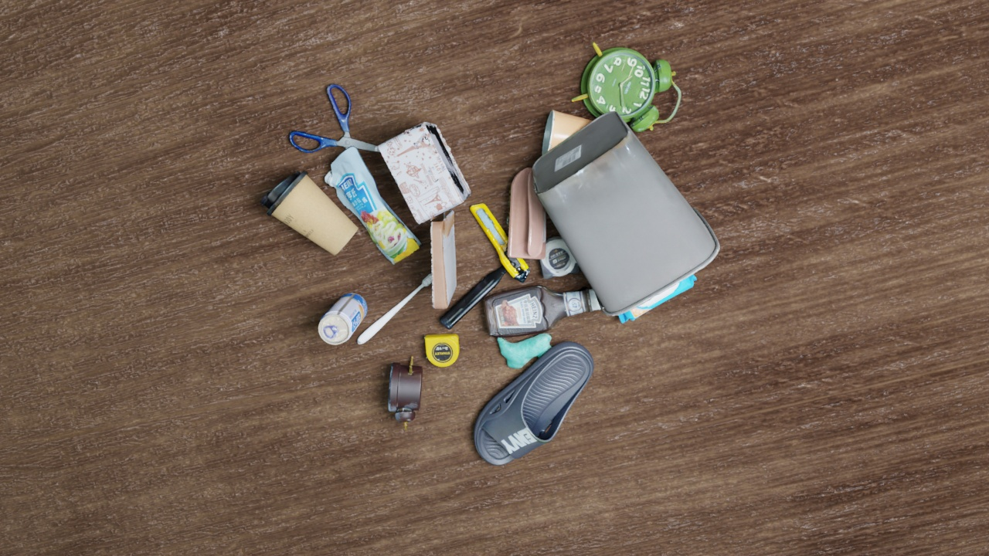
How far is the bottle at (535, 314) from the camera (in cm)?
117.2
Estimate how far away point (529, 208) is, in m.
1.093
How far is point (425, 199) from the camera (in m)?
1.035
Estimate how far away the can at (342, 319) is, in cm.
114.8
